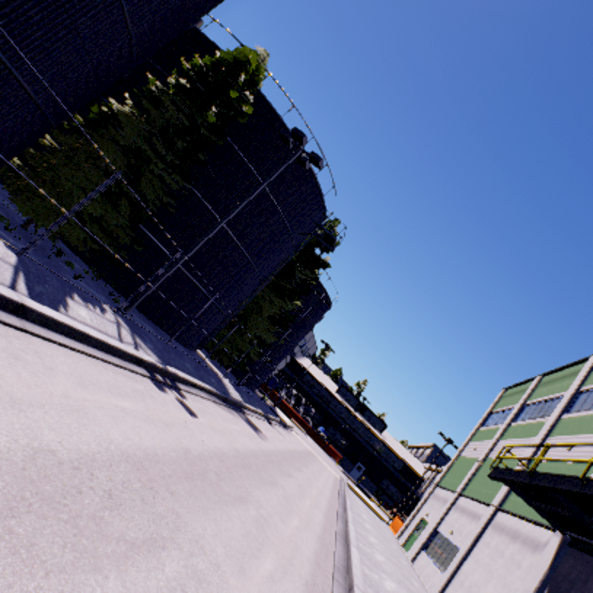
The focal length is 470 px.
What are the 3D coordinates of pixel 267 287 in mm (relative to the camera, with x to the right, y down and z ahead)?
(-2378, -1028, 40509)

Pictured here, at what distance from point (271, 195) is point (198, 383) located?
1211cm

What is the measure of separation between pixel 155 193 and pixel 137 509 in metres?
16.6

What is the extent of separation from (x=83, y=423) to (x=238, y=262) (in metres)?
20.3

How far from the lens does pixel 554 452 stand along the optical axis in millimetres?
22072

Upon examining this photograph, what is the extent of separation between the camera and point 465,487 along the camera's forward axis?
102 ft

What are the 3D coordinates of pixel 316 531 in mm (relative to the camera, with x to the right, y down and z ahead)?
(662, 6704, 14404)

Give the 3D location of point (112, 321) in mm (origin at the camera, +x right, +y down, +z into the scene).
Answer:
(-5931, 679, 15830)

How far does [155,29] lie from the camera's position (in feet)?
43.8

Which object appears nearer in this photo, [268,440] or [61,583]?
[61,583]

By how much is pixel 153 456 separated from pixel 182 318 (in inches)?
732

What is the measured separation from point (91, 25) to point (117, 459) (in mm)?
10159

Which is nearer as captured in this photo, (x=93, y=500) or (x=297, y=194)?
(x=93, y=500)

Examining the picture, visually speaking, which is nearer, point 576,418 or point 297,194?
point 576,418

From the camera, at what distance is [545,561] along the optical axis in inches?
632

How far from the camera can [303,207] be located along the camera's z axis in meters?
28.0

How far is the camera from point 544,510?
15.3 metres

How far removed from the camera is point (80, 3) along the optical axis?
1040 cm

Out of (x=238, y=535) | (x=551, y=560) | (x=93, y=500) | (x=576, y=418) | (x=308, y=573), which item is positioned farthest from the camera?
(x=576, y=418)

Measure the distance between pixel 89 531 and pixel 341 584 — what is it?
7.93m

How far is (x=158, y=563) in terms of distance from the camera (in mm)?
5367

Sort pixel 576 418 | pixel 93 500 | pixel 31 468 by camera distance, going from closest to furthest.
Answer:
pixel 31 468 < pixel 93 500 < pixel 576 418

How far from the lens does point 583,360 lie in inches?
1054
